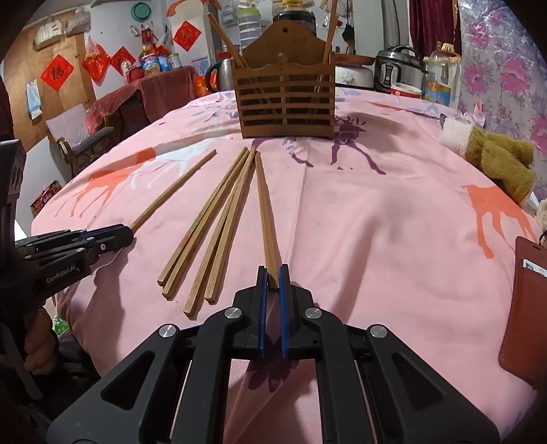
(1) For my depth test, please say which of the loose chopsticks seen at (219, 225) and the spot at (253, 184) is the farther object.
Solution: spot at (253, 184)
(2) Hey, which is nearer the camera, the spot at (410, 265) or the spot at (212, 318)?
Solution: spot at (212, 318)
